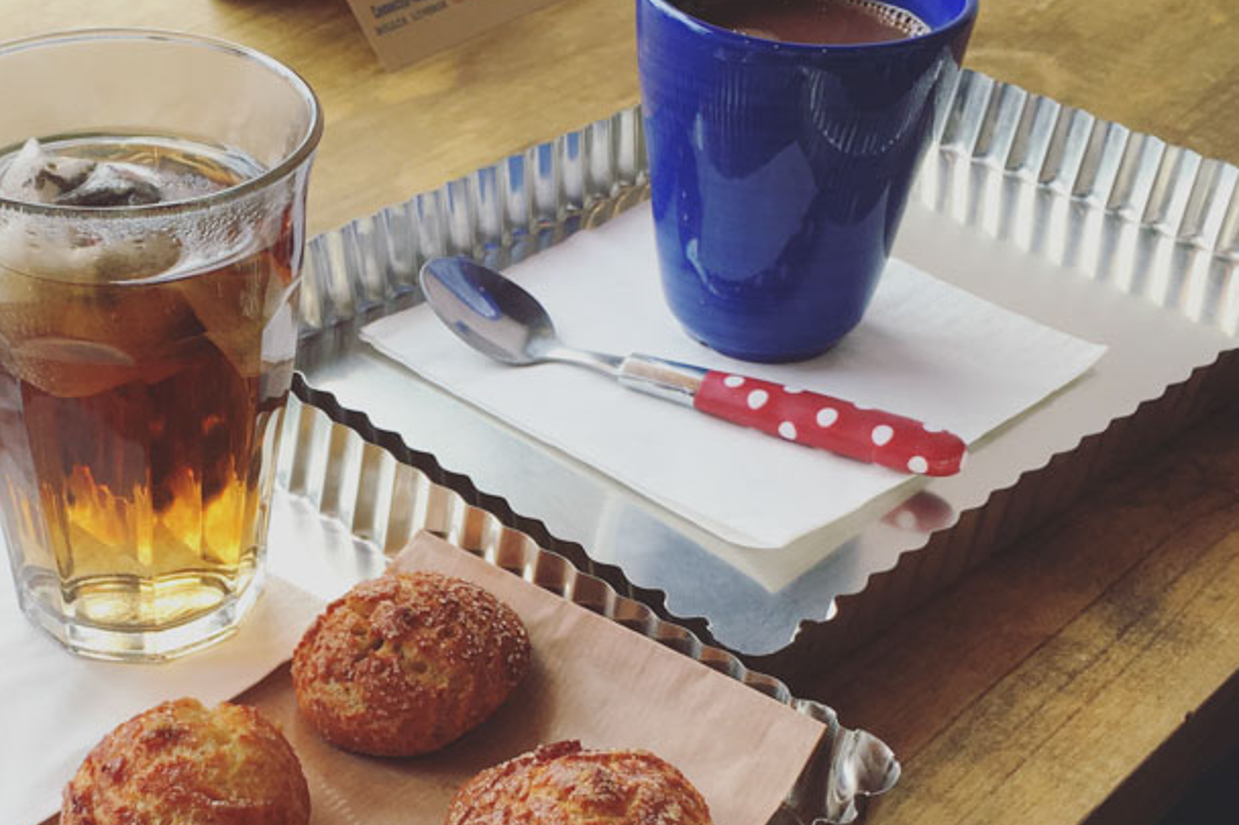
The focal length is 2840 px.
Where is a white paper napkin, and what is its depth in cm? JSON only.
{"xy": [718, 457], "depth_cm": 65.9}
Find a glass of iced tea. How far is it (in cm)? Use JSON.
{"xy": [123, 312], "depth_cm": 56.7}
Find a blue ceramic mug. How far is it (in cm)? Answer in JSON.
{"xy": [789, 125], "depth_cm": 64.9}
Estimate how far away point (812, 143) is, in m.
0.651
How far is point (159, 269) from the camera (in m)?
0.563
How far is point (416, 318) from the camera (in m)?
0.705
